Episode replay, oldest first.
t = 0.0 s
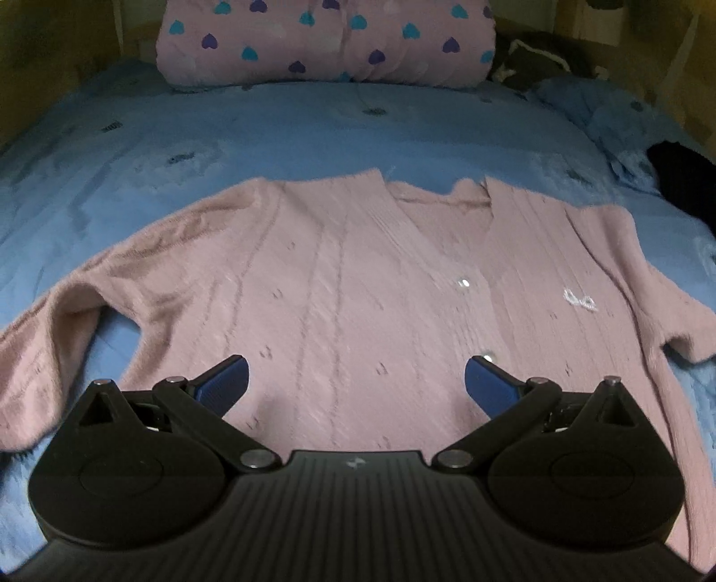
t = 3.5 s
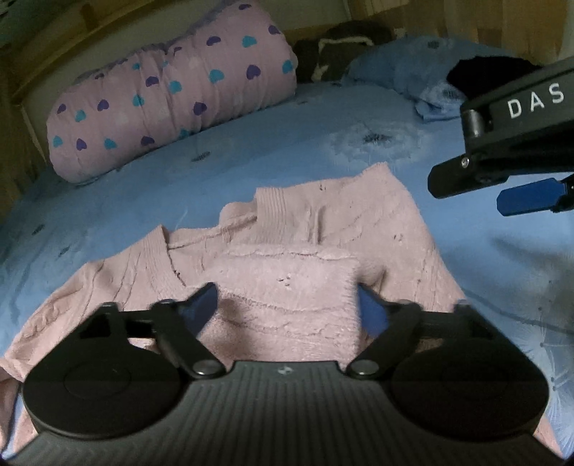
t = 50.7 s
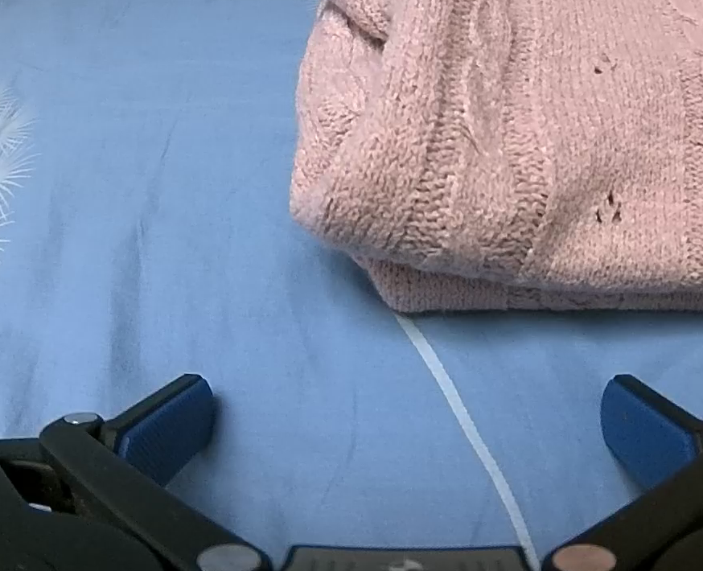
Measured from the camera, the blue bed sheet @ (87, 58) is 31.2 centimetres away.
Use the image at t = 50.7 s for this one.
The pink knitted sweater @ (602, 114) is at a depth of 15.3 centimetres.
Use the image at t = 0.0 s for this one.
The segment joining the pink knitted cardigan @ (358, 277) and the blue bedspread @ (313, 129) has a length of 34.4 centimetres.
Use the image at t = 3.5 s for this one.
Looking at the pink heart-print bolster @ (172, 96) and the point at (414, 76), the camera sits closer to the point at (414, 76).
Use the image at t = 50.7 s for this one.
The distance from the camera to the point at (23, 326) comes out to 19.3 centimetres.
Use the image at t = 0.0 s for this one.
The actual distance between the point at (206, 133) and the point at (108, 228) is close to 26.2 centimetres.
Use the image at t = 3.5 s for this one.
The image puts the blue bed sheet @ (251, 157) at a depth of 46.3 centimetres.
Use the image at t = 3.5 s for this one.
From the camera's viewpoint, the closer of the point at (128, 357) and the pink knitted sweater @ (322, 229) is the point at (128, 357).
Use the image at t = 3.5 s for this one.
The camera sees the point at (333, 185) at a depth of 29.5 centimetres.
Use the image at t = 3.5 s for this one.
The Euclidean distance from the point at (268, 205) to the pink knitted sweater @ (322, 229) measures 8.3 centimetres.
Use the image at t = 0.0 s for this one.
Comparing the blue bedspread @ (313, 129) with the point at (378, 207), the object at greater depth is the blue bedspread @ (313, 129).
